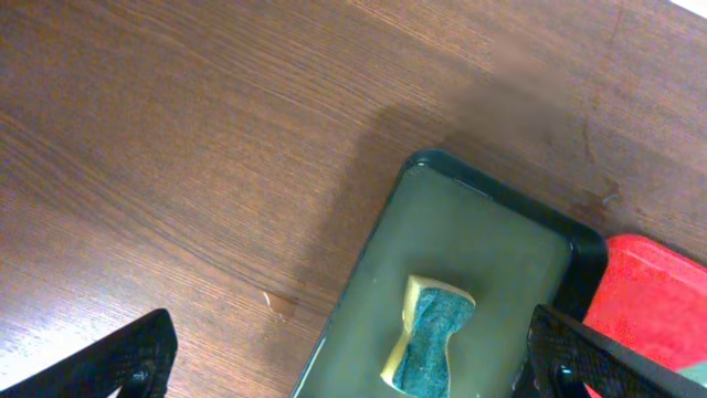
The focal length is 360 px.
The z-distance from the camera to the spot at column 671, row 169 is 35 cm.
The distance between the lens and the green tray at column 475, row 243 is 32 cm.
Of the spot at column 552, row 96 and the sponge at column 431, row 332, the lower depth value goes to the sponge at column 431, row 332.
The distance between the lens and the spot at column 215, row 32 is 32 cm.
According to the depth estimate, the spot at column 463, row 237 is 32 cm from the camera.
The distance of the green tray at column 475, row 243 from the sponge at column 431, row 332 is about 9 cm.
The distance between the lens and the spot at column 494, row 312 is 32 cm.
